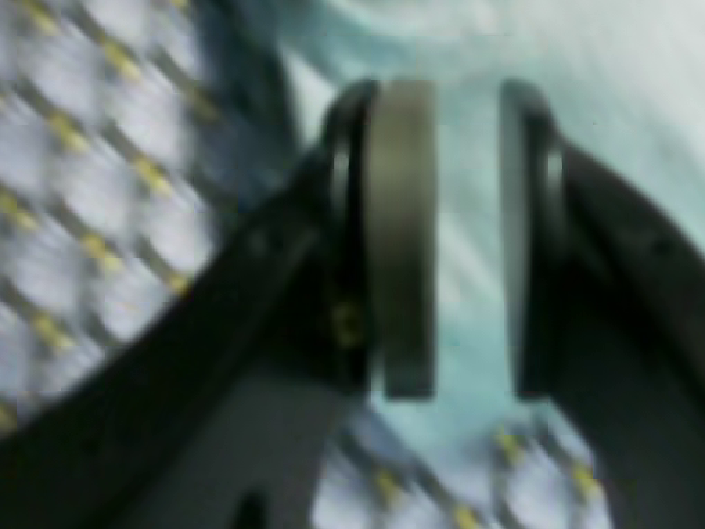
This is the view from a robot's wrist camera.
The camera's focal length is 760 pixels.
Q: Need depth of the spot at pixel column 28, row 202 from the camera. Tell me briefly.
A: 9.4 inches.
Q: Please tell me the depth of the spot at pixel column 219, row 360 as seen from the camera. Tell me briefly.
A: It's roughly 2.7 inches from the lens.
Q: The spot at pixel column 126, row 213 is how far from the camera? Tell me briefly.
A: Roughly 9.4 inches.
Q: So how far away from us is the spot at pixel column 590, row 486 in this picture? Tell me briefly.
A: 9.5 inches or so.
Q: 8 inches: is the spot at pixel column 575, row 298 farther than that from the camera?
A: no
Q: Estimate depth: the spot at pixel column 148, row 359. Tell me briefly.
A: The depth is 2.8 inches.
